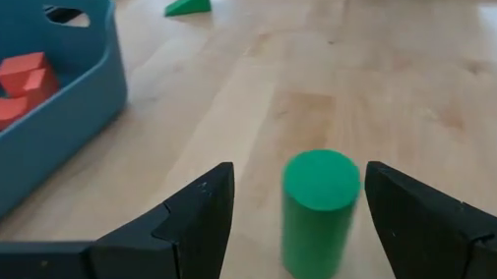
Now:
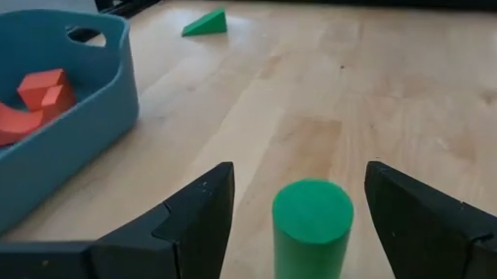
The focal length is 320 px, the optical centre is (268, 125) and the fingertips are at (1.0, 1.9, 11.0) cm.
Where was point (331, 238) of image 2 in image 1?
[340, 205]
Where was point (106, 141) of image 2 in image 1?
[96, 126]
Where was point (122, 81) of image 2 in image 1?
[109, 63]
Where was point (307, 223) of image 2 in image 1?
[316, 191]
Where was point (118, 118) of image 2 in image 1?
[106, 101]
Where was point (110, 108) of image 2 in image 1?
[98, 91]
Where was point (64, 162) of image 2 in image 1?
[55, 148]
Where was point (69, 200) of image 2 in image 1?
[60, 189]
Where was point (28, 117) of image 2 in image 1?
[10, 104]
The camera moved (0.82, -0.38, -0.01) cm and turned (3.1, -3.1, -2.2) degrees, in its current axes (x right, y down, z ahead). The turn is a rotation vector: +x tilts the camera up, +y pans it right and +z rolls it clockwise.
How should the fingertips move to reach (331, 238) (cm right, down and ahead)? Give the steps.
Same point in image 1: (340, 205)
Lens distortion: small
Corrected for the turn = (340, 205) rotated by (-3.1, 3.1, 2.2) degrees = (356, 228)
Disparity in x = 356 − 331 = 25 px
Pixels from centre = 356 − 268 = 88 px
Depth = (focal length × move right − pixels from centre × move ahead) / disparity = (320 × 0.82 − 88 × (-0.01)) / 25 = (262.4 − (-0.88)) / 25 = 263.28 / 25 = 10.5 cm
Right of the camera = (x − centre x) × depth / focal length = (331 − 268) × 10.5 / 320 = 2.1 cm
Down from the camera = (y − centre y) × depth / focal length = (238 − 125) × 10.5 / 320 = 3.7 cm
From the fingertips = (right, down, depth) − fingertips = (2.1, 3.7, 10.5) − (1.0, 1.9, 11.0) = (1.1, 1.8, -0.5) cm
Would the fingertips close on that exact spot? maybe
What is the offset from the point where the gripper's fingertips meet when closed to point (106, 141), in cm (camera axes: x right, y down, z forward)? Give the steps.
Same point in image 1: (96, 126)
Lens distortion: small
Corrected for the turn = (96, 126) rotated by (-3.1, 3.1, 2.2) degrees = (117, 137)
Disparity in x = 117 − 106 = 11 px
Pixels from centre = 117 − 268 = -151 px
Depth = (focal length × move right − pixels from centre × move ahead) / disparity = (320 × 0.82 − (-151) × (-0.01)) / 11 = (262.4 − 1.51) / 11 = 260.89 / 11 = 23.7 cm
Right of the camera = (x − centre x) × depth / focal length = (106 − 268) × 23.7 / 320 = -12.0 cm
Down from the camera = (y − centre y) × depth / focal length = (141 − 125) × 23.7 / 320 = 1.2 cm
From the fingertips = (right, down, depth) − fingertips = (-12.0, 1.2, 23.7) − (1.0, 1.9, 11.0) = (-13.0, -0.7, 12.7) cm
Would the fingertips close on that exact spot? no
